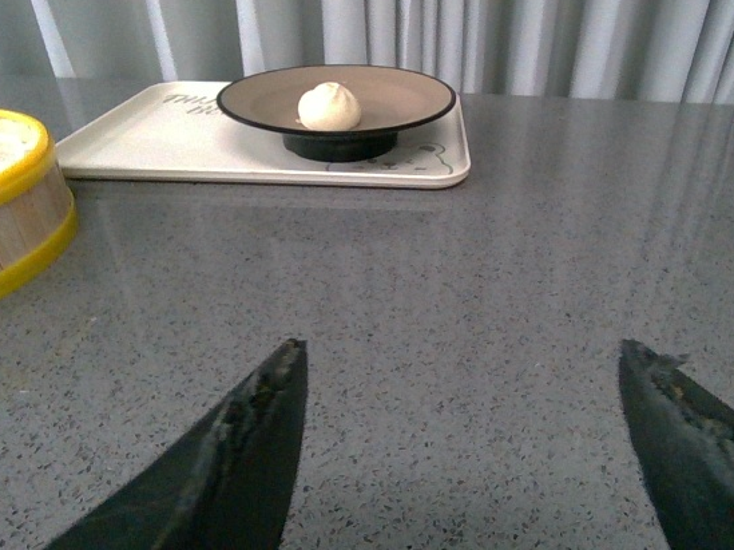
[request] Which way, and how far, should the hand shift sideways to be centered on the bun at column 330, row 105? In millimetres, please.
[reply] 80 millimetres to the left.
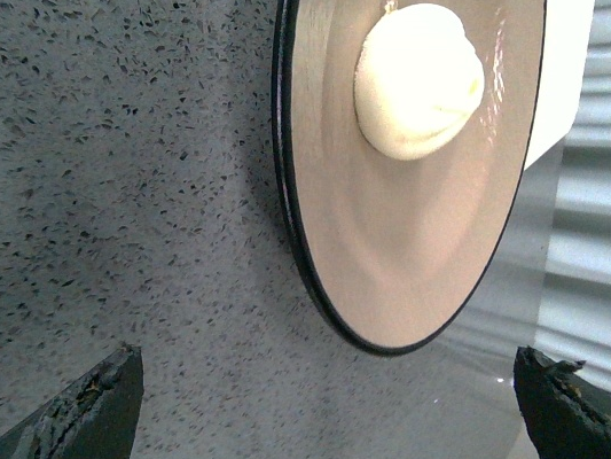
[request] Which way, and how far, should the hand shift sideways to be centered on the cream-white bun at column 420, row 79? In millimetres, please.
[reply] 40 millimetres to the right.
